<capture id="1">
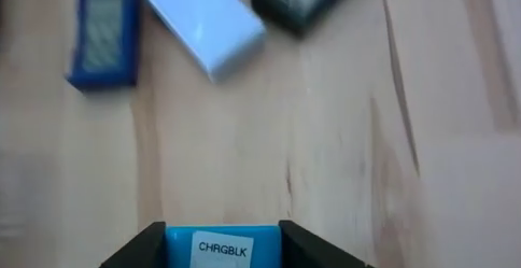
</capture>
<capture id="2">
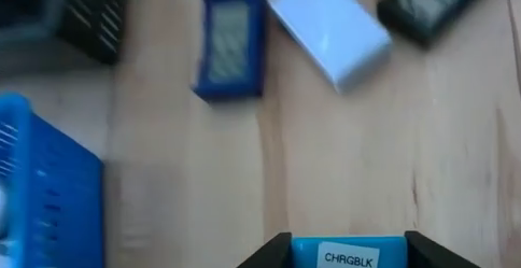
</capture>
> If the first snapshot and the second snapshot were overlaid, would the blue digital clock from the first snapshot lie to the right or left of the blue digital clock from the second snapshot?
left
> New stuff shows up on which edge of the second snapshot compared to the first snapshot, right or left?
left
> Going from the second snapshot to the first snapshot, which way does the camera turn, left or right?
right
